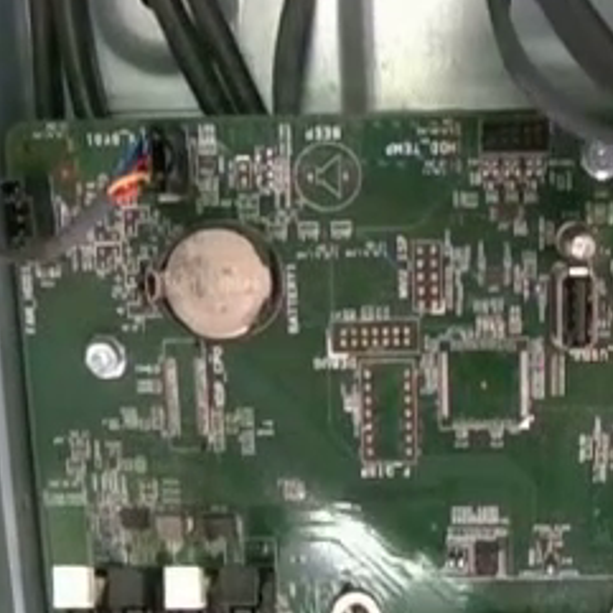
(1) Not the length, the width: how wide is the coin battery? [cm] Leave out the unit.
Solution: 2.0
